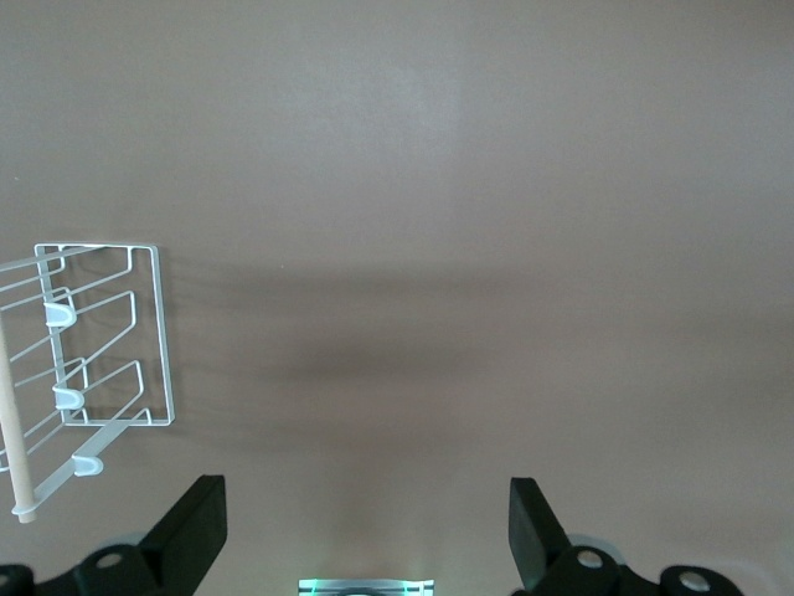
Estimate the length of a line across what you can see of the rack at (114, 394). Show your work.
Actual size ≈ 26.1 cm
Edges: (86, 243), (86, 476)
Size in pixels = 476 - 243 = 233 px
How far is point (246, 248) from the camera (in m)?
0.56
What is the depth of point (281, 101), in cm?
52.4
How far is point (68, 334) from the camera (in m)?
0.59
